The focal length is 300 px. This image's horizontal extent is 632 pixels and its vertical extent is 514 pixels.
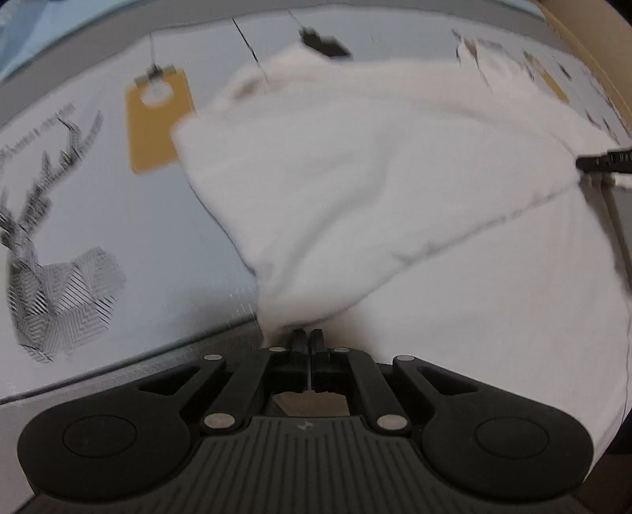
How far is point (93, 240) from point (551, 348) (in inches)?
15.12

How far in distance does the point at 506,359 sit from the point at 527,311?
45mm

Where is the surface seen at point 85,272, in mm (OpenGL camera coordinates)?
(-160, -5, -167)

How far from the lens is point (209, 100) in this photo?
21.2 cm

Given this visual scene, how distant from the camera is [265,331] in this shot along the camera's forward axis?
0.558ft

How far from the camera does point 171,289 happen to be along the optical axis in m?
0.17

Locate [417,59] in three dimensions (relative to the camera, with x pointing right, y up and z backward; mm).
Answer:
(126, 234, -258)

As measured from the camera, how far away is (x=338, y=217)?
0.643 feet

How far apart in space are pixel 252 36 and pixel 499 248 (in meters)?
0.32

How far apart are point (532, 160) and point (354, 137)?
21.7 cm

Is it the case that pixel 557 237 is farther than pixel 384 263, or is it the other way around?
pixel 557 237

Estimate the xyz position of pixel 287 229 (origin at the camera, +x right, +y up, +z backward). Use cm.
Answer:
(-1.3, 2.3, -18.9)

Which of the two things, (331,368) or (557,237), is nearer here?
(331,368)

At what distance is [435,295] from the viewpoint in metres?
0.19

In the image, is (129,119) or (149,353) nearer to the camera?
(149,353)

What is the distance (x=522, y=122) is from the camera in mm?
258

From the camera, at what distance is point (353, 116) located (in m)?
0.22

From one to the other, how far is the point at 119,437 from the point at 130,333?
0.14 m

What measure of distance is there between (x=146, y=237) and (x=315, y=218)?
0.381ft

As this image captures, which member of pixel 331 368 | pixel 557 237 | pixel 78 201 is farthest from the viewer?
pixel 557 237

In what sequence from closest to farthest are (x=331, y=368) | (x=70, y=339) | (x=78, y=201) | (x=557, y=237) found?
1. (x=331, y=368)
2. (x=70, y=339)
3. (x=78, y=201)
4. (x=557, y=237)

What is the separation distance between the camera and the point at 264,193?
7.62 inches

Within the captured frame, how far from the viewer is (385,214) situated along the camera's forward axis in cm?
20.1
